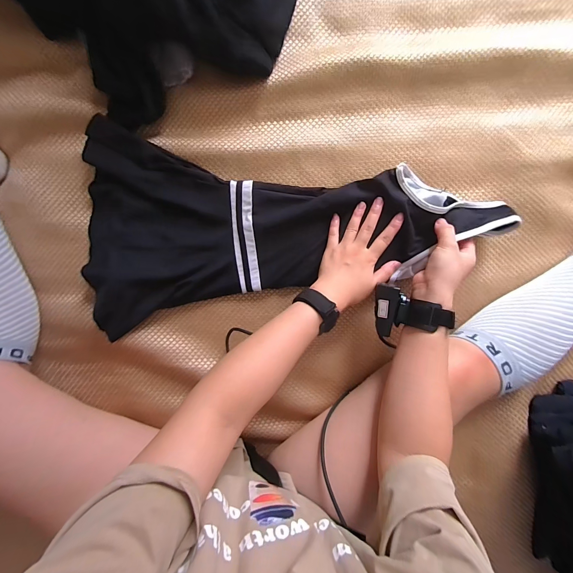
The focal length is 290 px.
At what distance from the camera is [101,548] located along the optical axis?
0.599 feet

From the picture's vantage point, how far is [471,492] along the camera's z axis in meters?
0.464

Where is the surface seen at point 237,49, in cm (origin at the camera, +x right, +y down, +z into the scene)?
(-6.3, -30.4, 37.7)

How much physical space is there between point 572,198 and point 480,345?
0.932ft

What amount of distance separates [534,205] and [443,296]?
0.820 feet

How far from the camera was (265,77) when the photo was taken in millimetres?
422

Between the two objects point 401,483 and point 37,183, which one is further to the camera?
point 37,183

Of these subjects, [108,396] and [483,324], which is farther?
[108,396]

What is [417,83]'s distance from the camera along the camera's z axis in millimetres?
432

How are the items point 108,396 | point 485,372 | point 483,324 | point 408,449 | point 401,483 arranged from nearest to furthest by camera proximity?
point 401,483
point 408,449
point 485,372
point 483,324
point 108,396

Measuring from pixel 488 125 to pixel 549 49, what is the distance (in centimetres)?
12.3

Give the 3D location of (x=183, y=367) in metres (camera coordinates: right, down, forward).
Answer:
(-0.161, 0.127, 0.460)

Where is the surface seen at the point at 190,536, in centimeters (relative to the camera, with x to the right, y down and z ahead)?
(-7.6, 19.8, 23.2)

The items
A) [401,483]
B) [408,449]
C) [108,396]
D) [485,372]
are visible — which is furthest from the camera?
[108,396]

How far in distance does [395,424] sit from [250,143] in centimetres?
42.8

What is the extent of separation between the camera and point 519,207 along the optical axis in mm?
449

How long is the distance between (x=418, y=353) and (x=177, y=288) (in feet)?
1.128

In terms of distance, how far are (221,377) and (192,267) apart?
0.203m

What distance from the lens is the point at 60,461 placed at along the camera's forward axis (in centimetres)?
38.7

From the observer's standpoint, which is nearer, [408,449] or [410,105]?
[408,449]

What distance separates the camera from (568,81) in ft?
1.429

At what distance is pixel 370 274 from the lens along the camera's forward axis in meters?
0.408

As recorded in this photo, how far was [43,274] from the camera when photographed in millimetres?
461
